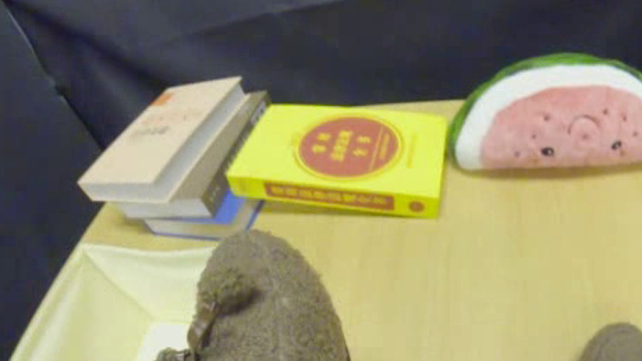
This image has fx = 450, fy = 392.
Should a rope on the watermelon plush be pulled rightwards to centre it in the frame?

No.

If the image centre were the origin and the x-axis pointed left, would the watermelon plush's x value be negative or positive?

Negative.

